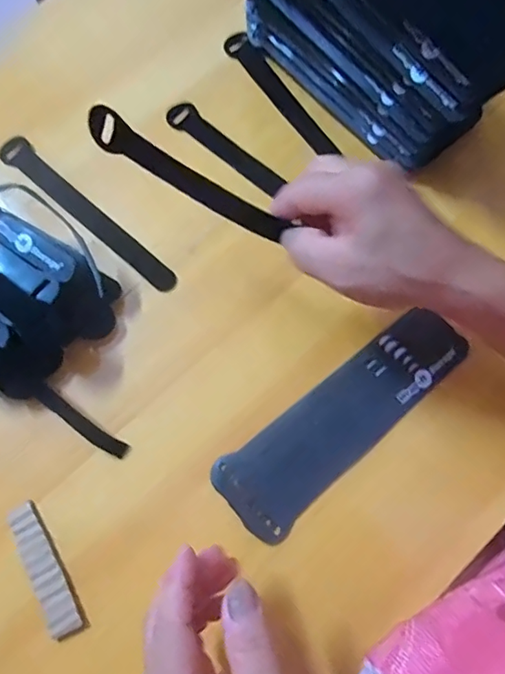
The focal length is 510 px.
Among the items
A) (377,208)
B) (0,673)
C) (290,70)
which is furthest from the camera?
(290,70)

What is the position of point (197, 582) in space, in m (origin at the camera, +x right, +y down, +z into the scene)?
(-0.028, 0.124, 0.255)

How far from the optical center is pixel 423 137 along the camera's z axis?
0.366 metres

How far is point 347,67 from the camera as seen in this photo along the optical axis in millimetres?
380

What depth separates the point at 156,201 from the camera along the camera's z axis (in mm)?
764

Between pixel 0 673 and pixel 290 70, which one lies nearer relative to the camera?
pixel 0 673

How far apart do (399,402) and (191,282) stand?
0.176 metres

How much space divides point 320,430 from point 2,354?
22.1 cm

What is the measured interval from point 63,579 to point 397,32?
40.8 cm

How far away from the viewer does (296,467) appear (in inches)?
13.78

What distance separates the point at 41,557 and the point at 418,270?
28.6 cm

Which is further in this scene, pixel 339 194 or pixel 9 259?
pixel 9 259

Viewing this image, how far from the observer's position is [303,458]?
0.352m

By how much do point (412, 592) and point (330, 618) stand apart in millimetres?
59

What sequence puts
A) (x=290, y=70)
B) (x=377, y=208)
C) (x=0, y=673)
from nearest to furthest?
(x=377, y=208)
(x=0, y=673)
(x=290, y=70)

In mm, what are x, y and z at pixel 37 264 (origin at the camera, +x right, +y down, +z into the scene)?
(-152, -51, 359)

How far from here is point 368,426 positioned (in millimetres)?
355

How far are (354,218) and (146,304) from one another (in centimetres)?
18.7

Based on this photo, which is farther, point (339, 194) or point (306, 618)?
point (306, 618)

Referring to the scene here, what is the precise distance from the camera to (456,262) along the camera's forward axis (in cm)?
25.4

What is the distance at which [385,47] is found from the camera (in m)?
0.341

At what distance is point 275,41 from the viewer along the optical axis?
1.408ft

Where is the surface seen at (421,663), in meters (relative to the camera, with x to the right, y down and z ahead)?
(0.091, 0.175, 0.272)
